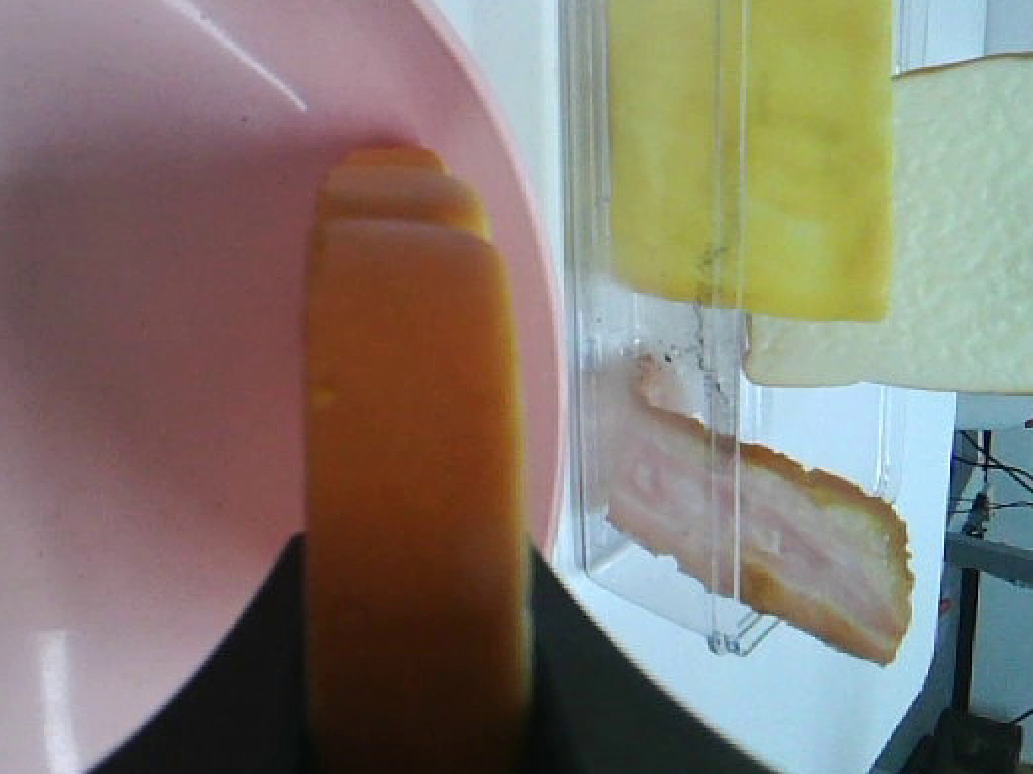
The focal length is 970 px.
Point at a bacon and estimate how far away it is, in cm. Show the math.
Position in the image: (824, 547)
Opposite edges: (599, 423), (910, 613)
Size in pixels = √((910 - 599)² + (613 - 423)²) = 364 px
Physical size ≈ 9.5 cm
Depth = focal length · physical size / size in pixels = 970 · 9.5 / 364 = 25.3 cm
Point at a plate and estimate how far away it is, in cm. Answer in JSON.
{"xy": [58, 131], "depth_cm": 15.4}
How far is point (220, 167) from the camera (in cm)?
17.6
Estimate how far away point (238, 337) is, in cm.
18.5
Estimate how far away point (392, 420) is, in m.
0.077
